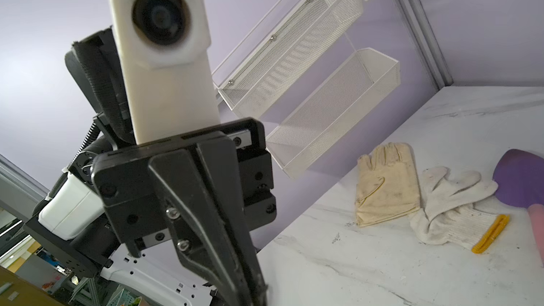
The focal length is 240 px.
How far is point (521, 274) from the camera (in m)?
0.31
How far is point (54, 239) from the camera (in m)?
0.36
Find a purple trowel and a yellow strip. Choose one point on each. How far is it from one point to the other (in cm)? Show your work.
Purple trowel: at (530, 181), depth ≈ 35.8 cm
Yellow strip: at (496, 227), depth ≈ 35.0 cm
Offset in the image plane ≈ 8.5 cm
Depth offset = 35.8 - 35.0 = 0.8 cm
Straight-line distance = √(offset in the image plane² + depth offset²) = √(8.5² + 0.8²) = 8.5 cm
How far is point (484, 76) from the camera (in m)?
0.58
